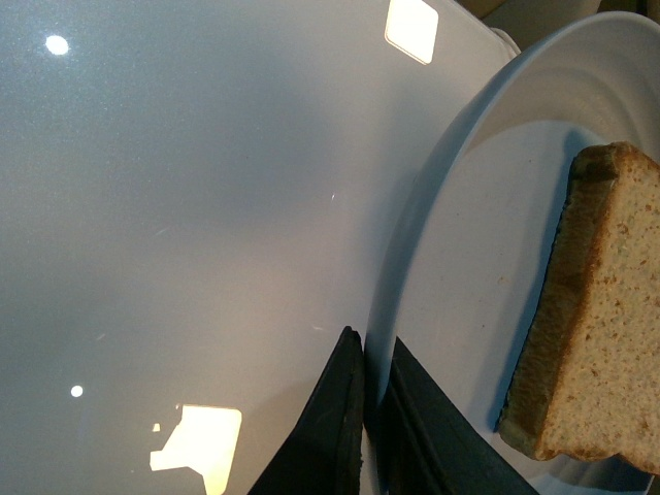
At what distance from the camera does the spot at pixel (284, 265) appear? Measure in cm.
The depth is 39 centimeters.

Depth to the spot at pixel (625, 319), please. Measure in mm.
The camera is 143 millimeters from the spot at pixel (625, 319).

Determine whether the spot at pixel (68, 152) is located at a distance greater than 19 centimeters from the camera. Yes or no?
Yes.

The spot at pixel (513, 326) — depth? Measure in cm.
14 centimeters from the camera.

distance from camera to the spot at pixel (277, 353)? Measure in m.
Looks like 0.38 meters.

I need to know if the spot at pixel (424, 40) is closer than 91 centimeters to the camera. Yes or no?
Yes.

